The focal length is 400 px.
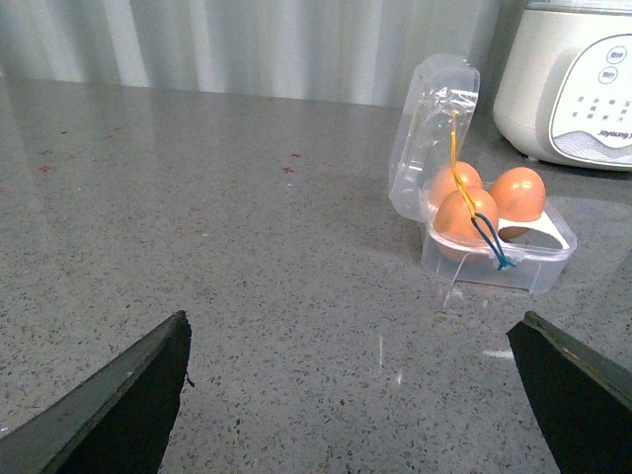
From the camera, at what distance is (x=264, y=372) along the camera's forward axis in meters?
0.207

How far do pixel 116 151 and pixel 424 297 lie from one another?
15.41 inches

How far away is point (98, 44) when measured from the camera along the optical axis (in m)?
0.730

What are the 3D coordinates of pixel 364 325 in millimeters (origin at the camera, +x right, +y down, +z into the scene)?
(30, 50, 240)

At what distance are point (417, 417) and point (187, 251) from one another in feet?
0.645

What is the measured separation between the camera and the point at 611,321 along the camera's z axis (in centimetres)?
25.6

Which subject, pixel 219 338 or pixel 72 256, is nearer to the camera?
pixel 219 338

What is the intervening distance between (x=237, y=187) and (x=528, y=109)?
14.22 inches

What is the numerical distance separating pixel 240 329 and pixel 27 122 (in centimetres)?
51.4

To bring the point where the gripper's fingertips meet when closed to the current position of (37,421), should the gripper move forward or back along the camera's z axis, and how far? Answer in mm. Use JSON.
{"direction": "back", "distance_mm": 38}

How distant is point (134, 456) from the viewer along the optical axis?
7.6 cm

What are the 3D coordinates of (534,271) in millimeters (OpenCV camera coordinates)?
(148, 19, 264)

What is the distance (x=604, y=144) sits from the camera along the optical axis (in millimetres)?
442

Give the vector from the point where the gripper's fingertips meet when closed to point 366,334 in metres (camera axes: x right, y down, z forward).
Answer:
(0.022, 0.033, 0.133)

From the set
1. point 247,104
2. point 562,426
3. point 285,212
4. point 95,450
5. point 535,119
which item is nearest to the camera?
point 95,450

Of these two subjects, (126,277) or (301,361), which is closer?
(301,361)

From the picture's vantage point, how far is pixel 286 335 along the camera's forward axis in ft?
0.755

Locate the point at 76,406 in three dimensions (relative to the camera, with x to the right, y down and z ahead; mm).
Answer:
(-41, 28, 66)

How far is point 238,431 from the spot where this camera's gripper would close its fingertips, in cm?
11.0

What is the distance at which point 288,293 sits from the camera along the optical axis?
10.28 inches

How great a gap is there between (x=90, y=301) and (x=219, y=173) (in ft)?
0.700

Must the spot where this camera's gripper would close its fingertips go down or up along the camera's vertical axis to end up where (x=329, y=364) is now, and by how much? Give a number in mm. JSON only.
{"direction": "down", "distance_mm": 45}

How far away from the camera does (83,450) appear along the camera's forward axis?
61 mm

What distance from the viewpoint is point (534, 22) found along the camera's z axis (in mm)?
465

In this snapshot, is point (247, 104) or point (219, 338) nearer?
point (219, 338)

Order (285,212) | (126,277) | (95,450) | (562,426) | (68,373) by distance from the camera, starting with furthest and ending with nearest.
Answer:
(285,212)
(126,277)
(68,373)
(562,426)
(95,450)

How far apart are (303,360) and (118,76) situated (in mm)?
764
